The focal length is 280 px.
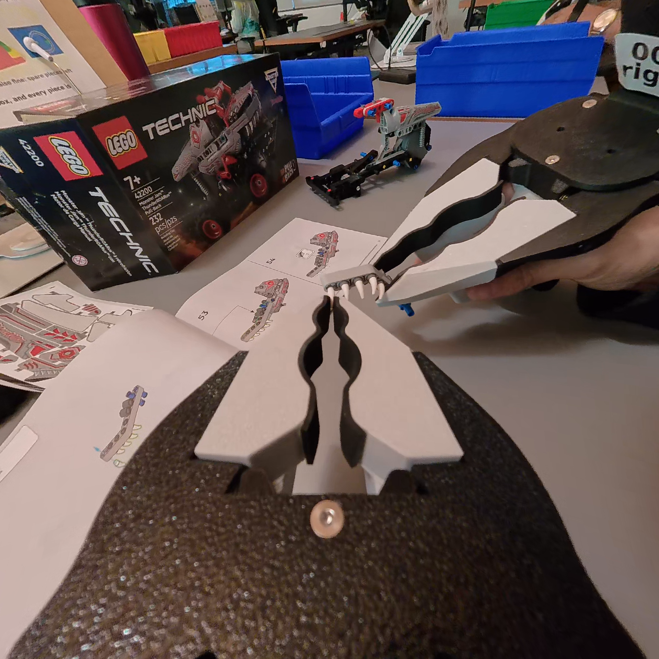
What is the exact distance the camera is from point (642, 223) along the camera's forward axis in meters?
0.146

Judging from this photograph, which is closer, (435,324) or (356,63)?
(435,324)

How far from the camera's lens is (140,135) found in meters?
0.233

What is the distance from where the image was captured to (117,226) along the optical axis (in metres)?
0.255

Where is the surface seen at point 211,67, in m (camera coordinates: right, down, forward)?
(-0.125, -0.277, 0.292)

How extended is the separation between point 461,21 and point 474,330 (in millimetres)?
3406

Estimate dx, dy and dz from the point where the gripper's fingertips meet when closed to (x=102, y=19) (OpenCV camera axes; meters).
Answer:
(-0.305, -0.402, 0.218)

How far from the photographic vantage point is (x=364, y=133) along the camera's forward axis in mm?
542

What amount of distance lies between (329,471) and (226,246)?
27.5cm

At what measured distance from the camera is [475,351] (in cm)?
20.4

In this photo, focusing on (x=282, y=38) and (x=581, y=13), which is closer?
(x=581, y=13)

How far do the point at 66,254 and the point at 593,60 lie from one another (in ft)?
2.487

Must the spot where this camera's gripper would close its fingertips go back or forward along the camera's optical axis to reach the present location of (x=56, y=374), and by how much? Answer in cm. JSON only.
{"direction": "forward", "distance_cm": 5.7}

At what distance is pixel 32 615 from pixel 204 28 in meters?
2.428

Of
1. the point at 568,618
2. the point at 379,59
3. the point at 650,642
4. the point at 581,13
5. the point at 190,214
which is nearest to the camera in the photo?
the point at 568,618

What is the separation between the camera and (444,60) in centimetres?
49.4

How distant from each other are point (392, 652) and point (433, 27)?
1.388m

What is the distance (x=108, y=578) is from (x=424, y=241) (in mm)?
185

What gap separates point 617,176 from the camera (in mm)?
127

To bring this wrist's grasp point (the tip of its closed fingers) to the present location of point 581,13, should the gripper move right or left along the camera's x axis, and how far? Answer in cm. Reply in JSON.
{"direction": "right", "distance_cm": 61.0}

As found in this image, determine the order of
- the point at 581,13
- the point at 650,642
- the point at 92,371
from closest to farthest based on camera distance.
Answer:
the point at 650,642 < the point at 92,371 < the point at 581,13

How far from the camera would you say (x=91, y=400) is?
18.2cm

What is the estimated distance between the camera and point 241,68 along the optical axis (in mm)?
298

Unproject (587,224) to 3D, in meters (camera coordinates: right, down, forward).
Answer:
(0.119, -0.049, 0.127)

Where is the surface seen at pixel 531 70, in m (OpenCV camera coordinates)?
(0.337, -0.432, 0.462)

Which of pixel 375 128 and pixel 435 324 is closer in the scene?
pixel 435 324

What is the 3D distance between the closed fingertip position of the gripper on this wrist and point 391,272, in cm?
13.1
